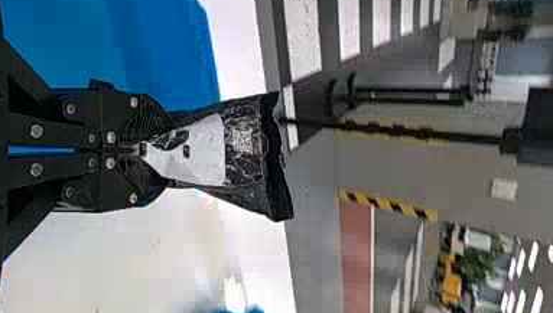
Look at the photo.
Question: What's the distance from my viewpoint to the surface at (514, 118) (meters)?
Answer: That's 2.151 meters.

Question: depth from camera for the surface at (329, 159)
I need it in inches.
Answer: The surface at (329, 159) sits about 101.6 inches away.

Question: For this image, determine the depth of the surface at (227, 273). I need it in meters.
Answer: Maybe 0.521 meters.

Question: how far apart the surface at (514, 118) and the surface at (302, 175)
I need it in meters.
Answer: Somewhere around 1.503 meters.

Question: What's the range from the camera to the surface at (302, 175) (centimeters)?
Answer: 224.4 centimeters.

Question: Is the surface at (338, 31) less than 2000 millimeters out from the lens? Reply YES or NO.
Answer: NO.

